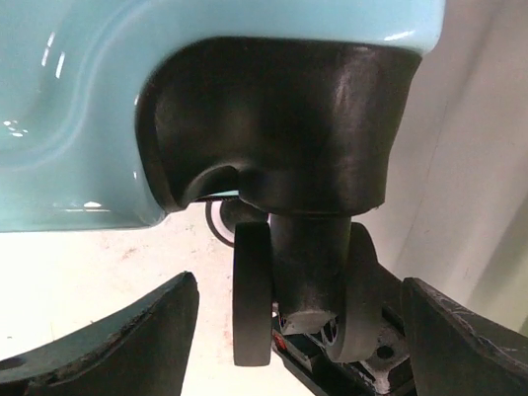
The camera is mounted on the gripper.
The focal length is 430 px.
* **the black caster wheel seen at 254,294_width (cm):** 1.4
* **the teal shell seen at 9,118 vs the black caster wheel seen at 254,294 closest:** teal shell
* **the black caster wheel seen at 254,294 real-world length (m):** 0.052
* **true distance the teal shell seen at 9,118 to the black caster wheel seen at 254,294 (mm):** 81
